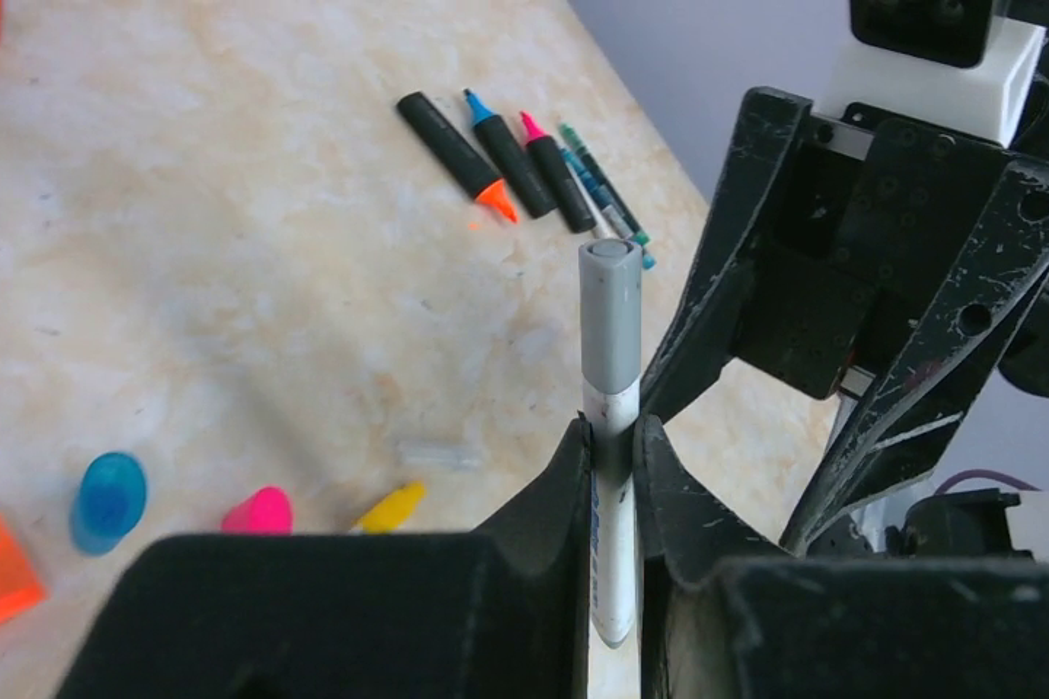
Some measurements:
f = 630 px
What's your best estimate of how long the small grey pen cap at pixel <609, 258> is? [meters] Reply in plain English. The longest side of the small grey pen cap at pixel <609, 258> is approximately 0.032 m.
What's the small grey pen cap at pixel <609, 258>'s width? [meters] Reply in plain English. The real width of the small grey pen cap at pixel <609, 258> is roughly 0.012 m.
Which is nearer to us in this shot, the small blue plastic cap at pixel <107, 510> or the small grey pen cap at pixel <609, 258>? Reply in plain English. Comparing the small blue plastic cap at pixel <107, 510> with the small grey pen cap at pixel <609, 258>, the nearer to the camera is the small grey pen cap.
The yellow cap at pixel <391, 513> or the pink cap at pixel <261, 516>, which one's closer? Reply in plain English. Weighing the pink cap at pixel <261, 516> against the yellow cap at pixel <391, 513> for camera distance, the nearer is the pink cap.
